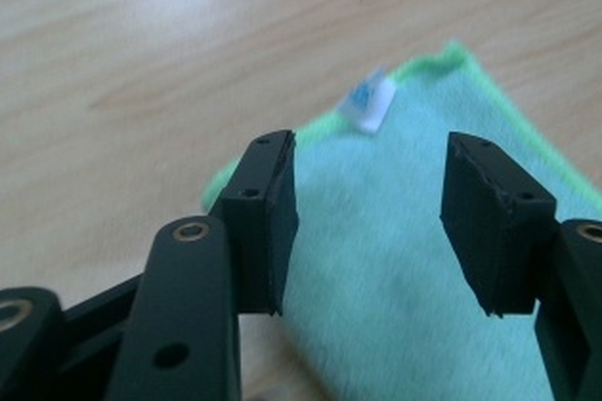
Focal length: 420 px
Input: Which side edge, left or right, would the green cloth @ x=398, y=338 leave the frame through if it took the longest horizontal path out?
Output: left
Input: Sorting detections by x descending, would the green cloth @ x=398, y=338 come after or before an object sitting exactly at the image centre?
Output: before
